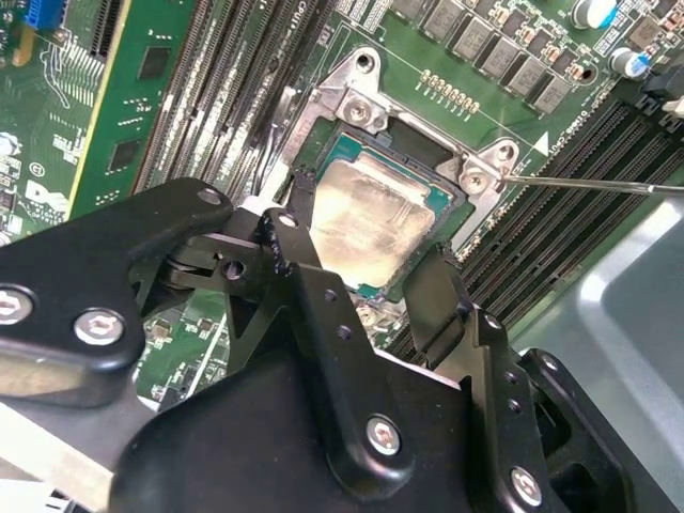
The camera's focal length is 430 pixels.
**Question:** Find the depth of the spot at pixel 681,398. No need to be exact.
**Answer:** 13 cm.

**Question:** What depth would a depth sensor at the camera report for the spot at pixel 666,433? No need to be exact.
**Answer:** 12 cm.

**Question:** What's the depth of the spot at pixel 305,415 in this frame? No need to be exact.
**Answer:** 7 cm.

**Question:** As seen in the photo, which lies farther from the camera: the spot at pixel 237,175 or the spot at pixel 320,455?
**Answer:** The spot at pixel 237,175.

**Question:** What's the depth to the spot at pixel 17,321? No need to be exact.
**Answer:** 5 cm.

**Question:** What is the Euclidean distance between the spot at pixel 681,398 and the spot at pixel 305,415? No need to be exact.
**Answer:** 12 cm.

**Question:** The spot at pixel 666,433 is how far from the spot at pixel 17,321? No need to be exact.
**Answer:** 16 cm.

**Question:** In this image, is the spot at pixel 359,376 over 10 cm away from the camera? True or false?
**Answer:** False.

